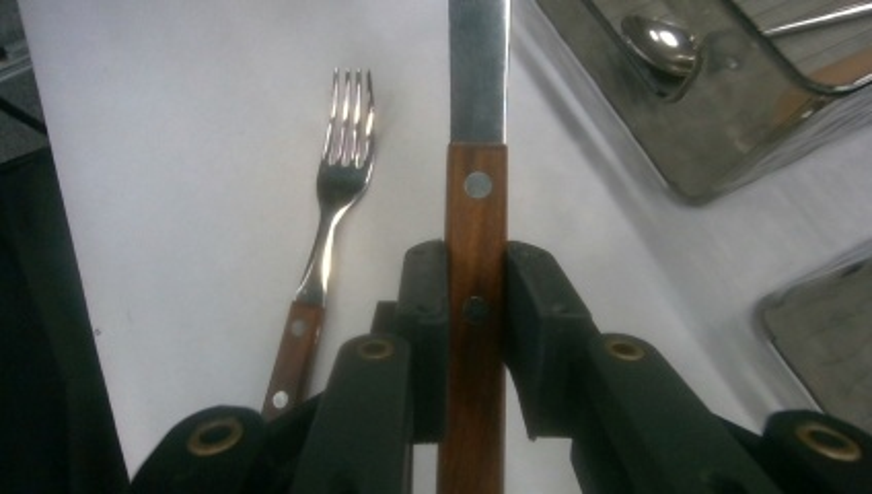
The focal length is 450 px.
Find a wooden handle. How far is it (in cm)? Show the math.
Location: (293, 369)
Edge pixels: (276, 359), (311, 368)
Apparent span = √((311 - 276)² + (368 - 359)²) = 36 px
Real span ≈ 1.4 cm
Distance from the camera = focal length × real span / apparent span = 450 × 1.4 / 36 = 17.5 cm
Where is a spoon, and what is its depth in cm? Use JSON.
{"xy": [661, 42], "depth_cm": 16.0}
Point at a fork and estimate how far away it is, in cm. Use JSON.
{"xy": [350, 140], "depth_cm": 20.9}
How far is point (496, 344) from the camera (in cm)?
8.7
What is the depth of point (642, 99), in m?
0.182
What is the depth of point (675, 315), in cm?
17.4
